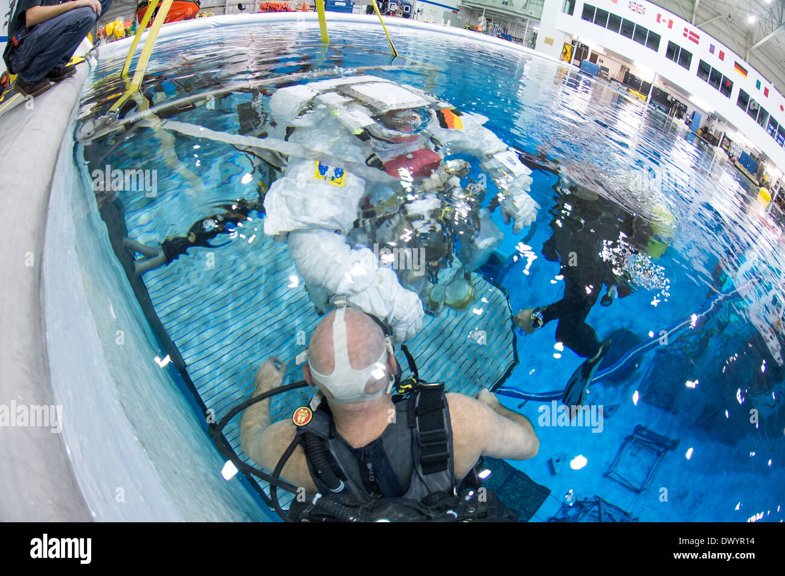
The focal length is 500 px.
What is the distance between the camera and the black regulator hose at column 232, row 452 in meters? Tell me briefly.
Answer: 1.24 meters from the camera.
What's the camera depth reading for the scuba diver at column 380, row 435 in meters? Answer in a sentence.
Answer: The depth is 1.20 meters.
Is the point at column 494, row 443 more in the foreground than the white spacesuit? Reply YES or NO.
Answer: YES
